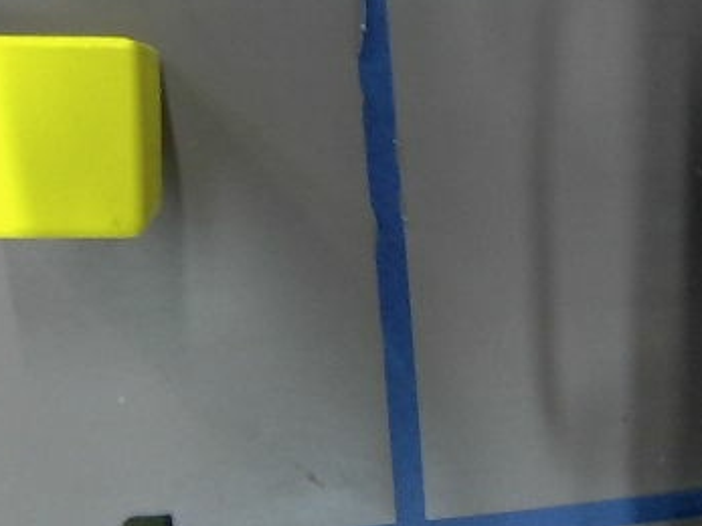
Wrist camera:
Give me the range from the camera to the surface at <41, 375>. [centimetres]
29.5 cm
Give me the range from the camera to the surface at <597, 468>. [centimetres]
32.1 cm
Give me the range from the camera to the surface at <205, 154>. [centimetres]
28.3 cm
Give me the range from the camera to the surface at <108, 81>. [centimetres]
22.4 cm
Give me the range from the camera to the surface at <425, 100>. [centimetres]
28.6 cm
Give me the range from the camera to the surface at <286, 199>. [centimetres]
28.9 cm
